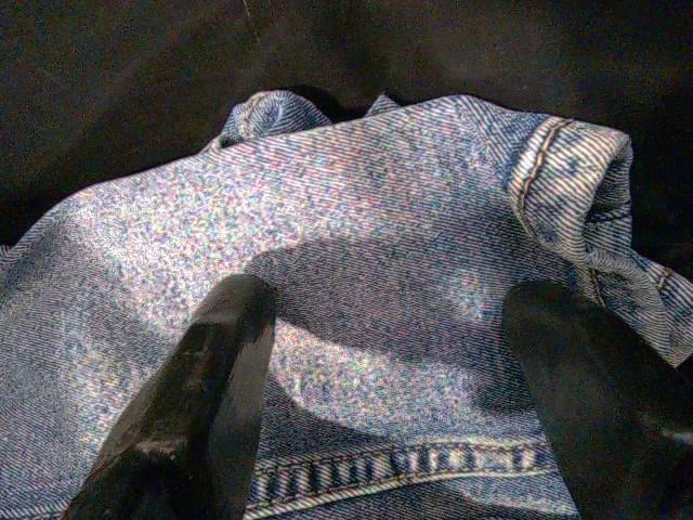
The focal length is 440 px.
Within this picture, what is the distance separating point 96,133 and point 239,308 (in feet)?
0.259

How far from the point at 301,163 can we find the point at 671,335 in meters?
0.090

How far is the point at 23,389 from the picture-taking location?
0.121 m

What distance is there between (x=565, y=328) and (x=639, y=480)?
2.5 centimetres

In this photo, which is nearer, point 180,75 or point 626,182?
point 626,182

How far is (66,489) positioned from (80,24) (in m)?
0.123

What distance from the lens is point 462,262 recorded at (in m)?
0.104

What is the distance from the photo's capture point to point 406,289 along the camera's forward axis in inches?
4.12

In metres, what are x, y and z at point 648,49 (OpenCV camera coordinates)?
(0.063, -0.045, 0.093)

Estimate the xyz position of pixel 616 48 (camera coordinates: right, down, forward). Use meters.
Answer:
(0.057, -0.045, 0.095)

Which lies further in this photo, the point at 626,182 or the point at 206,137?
the point at 206,137

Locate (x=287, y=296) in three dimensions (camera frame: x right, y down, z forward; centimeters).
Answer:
(-1.5, 0.9, 10.8)

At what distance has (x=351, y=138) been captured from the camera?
10.3 cm

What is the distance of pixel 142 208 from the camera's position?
11.2 centimetres

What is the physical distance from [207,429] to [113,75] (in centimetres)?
10.4

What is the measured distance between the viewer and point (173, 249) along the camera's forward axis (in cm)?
11.2

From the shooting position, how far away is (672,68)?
9.4 cm

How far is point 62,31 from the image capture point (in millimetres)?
114

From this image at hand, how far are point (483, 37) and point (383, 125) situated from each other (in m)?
0.030

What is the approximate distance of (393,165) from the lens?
0.334 feet
